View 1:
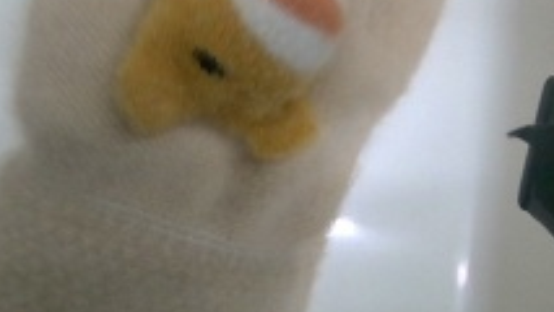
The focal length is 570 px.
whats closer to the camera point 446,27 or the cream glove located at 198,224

the cream glove located at 198,224

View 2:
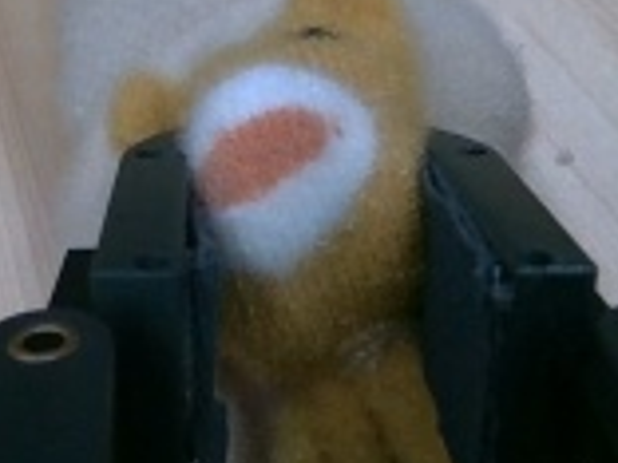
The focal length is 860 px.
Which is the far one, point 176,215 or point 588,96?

point 588,96

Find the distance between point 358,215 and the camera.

8.2 cm

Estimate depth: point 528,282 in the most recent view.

6.9 cm

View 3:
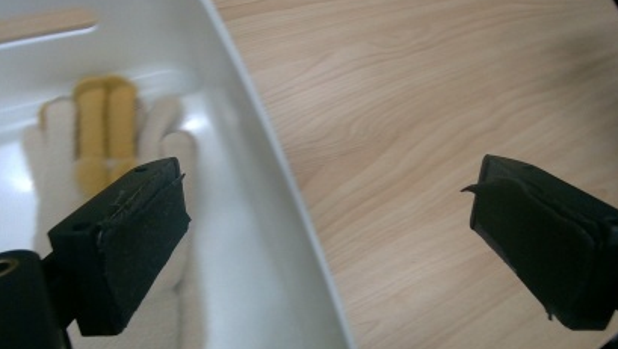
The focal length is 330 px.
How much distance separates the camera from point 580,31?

41.9 cm

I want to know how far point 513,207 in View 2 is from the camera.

7.8 cm

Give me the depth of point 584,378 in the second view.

7.1 cm

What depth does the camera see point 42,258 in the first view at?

11.4 cm

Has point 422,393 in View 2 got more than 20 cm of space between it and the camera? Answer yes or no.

no

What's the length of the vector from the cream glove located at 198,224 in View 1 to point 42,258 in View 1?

3.5 cm

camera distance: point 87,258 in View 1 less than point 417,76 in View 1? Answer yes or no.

yes

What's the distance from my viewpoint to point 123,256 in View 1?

12.0 cm

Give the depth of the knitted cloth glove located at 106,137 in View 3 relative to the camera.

22.9 cm

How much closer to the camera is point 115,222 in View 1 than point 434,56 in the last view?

22.5 cm

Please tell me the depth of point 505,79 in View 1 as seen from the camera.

18.4 cm

